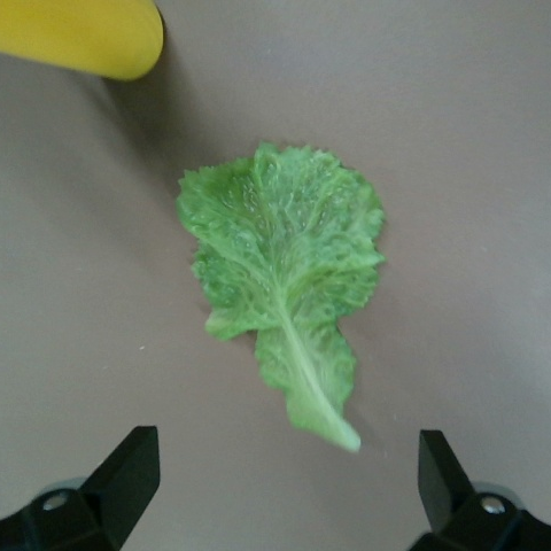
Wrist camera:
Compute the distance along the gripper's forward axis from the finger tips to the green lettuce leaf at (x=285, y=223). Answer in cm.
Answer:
about 8.9 cm
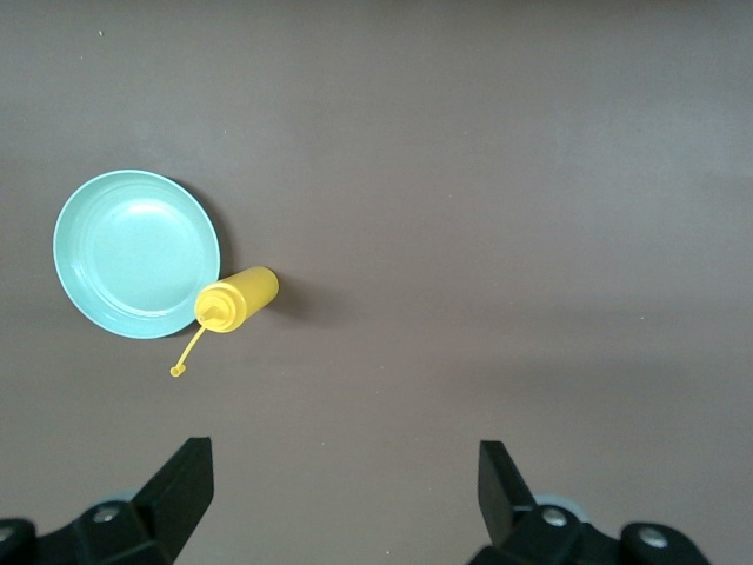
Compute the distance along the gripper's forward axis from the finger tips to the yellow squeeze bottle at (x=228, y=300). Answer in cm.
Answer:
about 24.9 cm
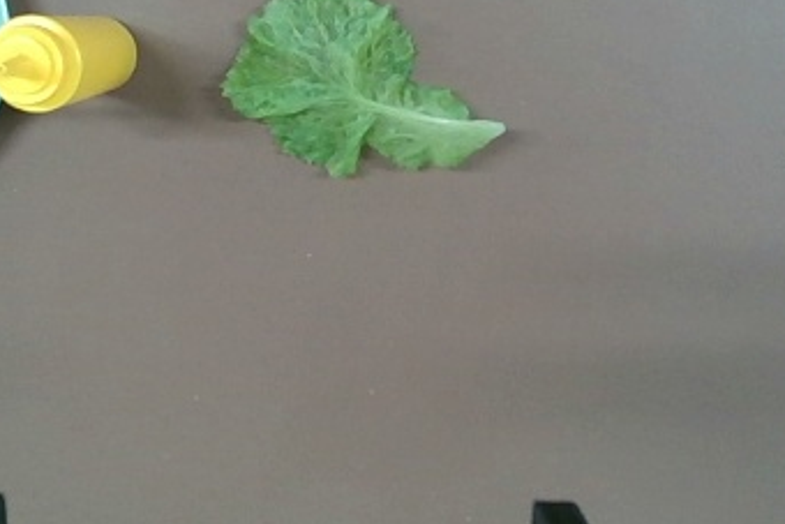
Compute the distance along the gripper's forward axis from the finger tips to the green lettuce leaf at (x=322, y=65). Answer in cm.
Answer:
about 41.1 cm
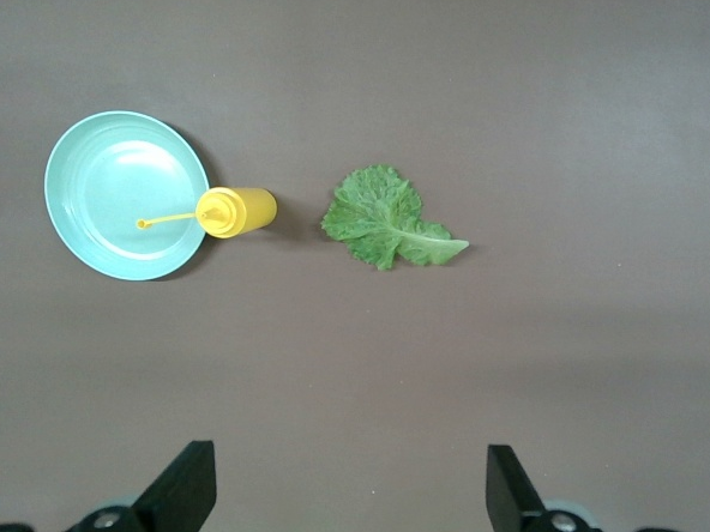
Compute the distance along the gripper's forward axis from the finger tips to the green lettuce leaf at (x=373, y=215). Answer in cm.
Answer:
about 40.8 cm
